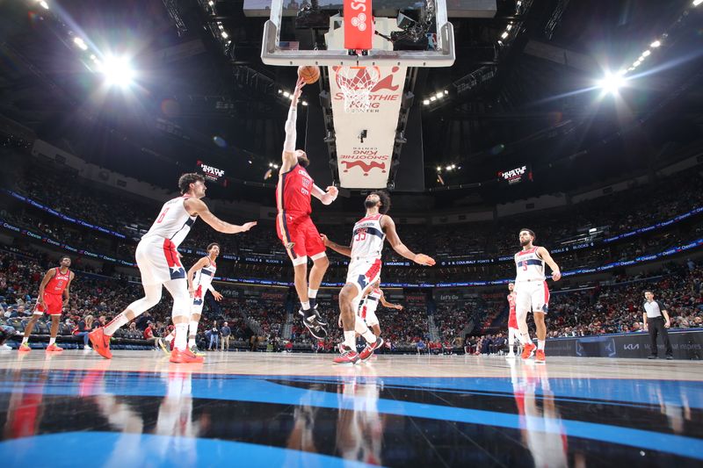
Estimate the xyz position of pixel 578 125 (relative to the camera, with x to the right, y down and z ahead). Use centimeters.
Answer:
(1283, -615, 2208)

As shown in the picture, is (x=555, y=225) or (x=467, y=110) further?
(x=555, y=225)

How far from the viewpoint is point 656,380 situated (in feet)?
9.02

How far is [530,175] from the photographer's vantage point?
2567 centimetres

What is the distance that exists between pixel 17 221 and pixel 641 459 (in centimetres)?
2664

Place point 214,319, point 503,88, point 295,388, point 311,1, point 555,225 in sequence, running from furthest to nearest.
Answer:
point 555,225, point 214,319, point 503,88, point 311,1, point 295,388

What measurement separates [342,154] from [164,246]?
21.5 feet

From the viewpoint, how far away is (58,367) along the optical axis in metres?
3.17

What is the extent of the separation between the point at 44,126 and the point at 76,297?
10.2m

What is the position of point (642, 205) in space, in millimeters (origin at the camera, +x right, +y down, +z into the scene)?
(19523, -1943, 26203)

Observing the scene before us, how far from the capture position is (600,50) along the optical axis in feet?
51.1

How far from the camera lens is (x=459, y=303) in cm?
3284

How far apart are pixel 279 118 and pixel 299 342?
14.0 meters

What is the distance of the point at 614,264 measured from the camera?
2544 cm

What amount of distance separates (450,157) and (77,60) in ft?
67.5

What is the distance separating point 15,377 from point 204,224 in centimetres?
3273

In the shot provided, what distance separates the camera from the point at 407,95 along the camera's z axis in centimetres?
998

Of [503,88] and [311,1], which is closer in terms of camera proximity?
[311,1]

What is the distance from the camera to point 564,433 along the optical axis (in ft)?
3.31

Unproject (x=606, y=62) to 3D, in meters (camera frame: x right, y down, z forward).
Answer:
(10.50, -7.05, 16.08)

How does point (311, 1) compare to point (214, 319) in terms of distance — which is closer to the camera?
point (311, 1)

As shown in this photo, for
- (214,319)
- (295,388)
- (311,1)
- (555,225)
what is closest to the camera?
(295,388)

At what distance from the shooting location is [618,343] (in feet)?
41.7
